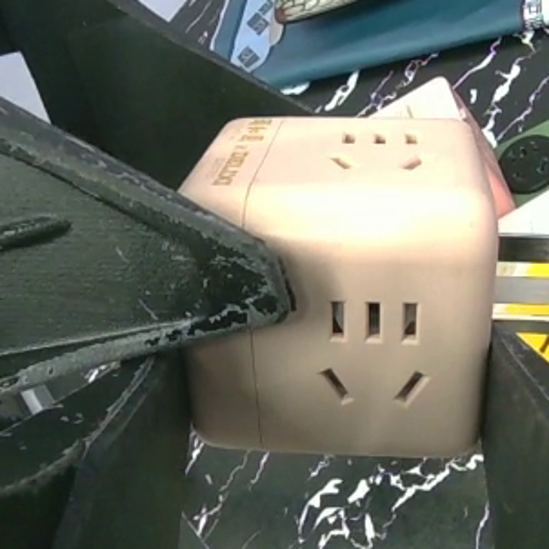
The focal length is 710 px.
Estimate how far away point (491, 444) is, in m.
0.125
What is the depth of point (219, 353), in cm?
12.6
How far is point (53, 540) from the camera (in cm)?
6.8
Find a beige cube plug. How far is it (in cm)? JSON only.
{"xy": [375, 211], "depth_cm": 11.8}
